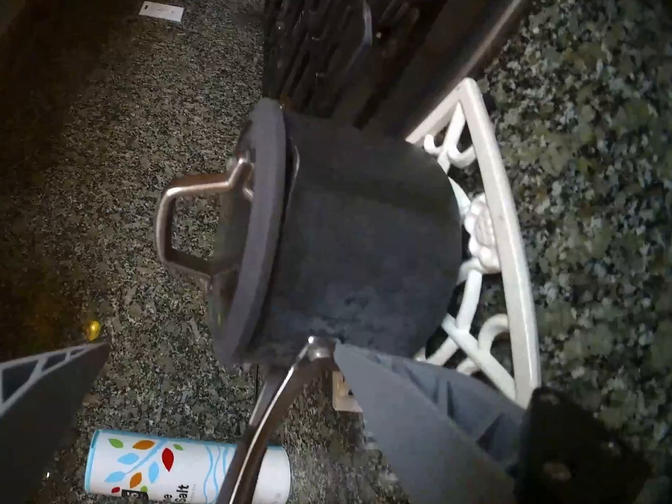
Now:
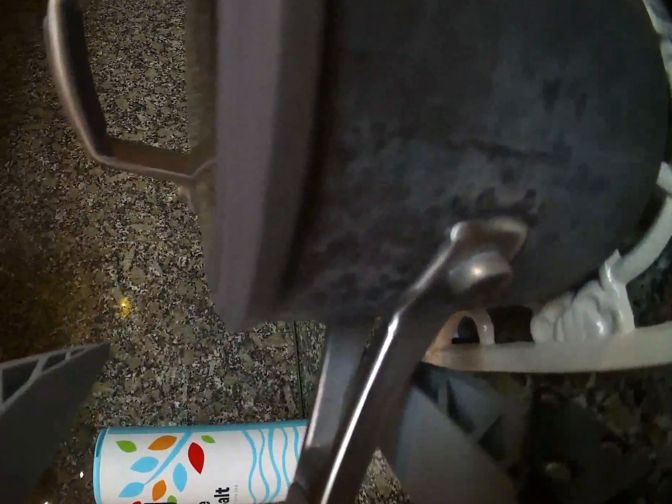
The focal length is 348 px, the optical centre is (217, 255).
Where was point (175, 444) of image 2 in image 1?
[153, 447]
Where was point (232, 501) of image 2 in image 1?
[189, 498]
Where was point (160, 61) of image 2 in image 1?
[182, 132]
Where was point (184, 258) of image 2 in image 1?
[176, 302]
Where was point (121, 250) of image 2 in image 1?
[125, 286]
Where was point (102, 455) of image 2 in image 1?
[96, 447]
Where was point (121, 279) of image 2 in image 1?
[121, 311]
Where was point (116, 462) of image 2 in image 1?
[106, 454]
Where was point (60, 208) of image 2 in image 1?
[80, 242]
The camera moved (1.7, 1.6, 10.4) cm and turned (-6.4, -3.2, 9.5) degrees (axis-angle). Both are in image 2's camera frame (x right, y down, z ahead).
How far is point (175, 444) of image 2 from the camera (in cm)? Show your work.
Match in image 1: (153, 447)
Lens distortion: too large to triangulate
Estimated depth ≈ 26.6 cm
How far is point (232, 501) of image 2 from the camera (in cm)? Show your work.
Match in image 1: (189, 498)
Lens distortion: too large to triangulate
Estimated depth ≈ 25.6 cm
